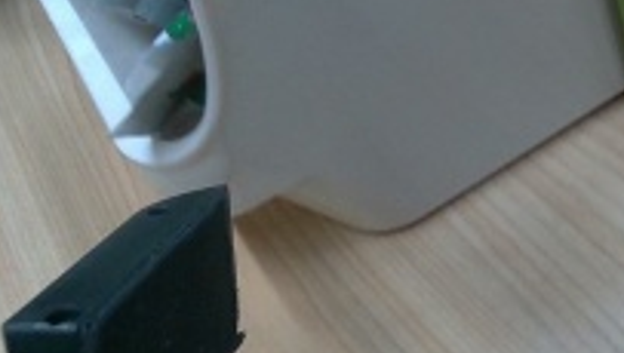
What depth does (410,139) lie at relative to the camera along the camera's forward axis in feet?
0.50

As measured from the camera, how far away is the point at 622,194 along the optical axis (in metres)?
0.17

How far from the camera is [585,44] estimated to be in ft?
0.53

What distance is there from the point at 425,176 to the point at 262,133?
51 mm

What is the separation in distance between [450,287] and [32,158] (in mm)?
140

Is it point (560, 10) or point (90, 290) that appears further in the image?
point (560, 10)

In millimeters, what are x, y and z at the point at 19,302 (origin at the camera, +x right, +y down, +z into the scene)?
(-74, 33, 187)

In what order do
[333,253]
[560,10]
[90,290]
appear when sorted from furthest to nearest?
[333,253], [560,10], [90,290]

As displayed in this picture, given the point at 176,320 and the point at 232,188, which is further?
the point at 232,188

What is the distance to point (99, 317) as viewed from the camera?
67mm

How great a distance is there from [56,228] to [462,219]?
0.373 feet

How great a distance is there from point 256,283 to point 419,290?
0.04 metres

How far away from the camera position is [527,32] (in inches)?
5.88

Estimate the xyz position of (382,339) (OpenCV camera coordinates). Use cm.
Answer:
(1.7, 3.8, 15.6)

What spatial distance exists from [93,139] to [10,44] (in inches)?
2.96

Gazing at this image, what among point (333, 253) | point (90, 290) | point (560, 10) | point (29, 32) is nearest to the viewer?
point (90, 290)

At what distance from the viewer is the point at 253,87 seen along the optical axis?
0.12 metres

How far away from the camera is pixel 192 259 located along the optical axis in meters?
0.09

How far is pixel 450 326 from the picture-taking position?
0.504 ft

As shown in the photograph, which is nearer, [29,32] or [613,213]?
[613,213]

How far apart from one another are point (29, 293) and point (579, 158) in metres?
0.15

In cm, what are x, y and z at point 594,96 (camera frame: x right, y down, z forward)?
(8.0, -2.3, 17.9)

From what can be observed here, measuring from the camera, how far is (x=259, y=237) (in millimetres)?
184
